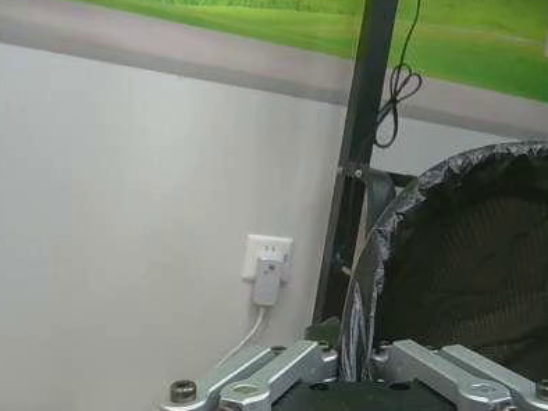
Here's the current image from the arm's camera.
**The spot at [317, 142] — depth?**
1.008 m.

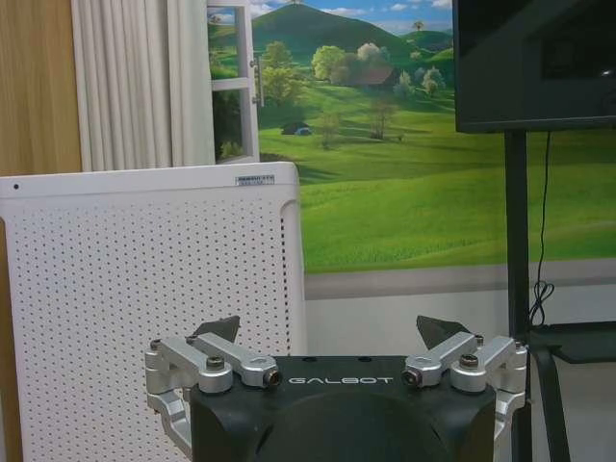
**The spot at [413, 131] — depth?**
1.193 m.

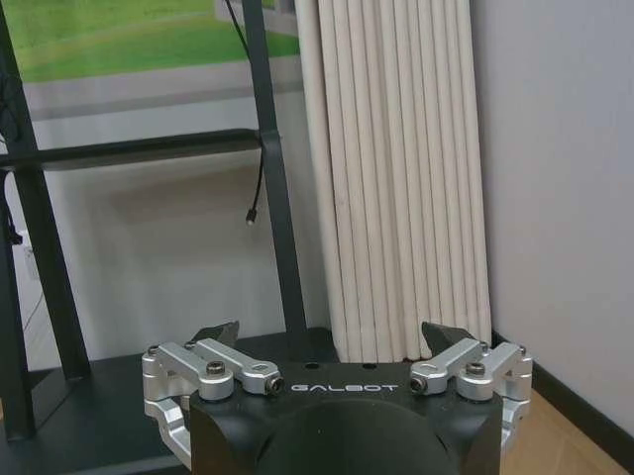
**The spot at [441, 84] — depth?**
0.829 m.

